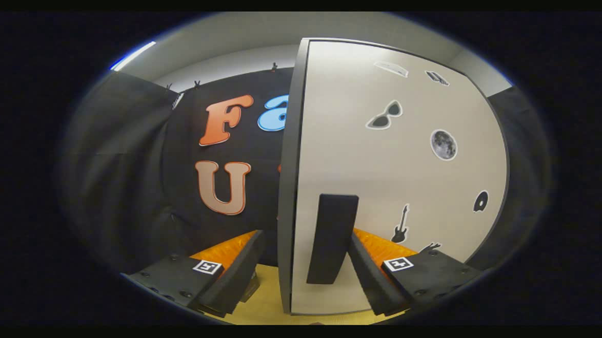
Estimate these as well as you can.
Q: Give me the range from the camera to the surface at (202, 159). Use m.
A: ~0.724 meters.
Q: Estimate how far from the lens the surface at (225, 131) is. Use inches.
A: ~28.3 inches.
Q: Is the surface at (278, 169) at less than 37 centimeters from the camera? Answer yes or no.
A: No.
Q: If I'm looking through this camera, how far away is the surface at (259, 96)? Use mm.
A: ~727 millimeters.
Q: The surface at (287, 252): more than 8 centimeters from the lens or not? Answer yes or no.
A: Yes.
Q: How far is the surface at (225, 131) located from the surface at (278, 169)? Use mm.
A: ~343 millimeters.
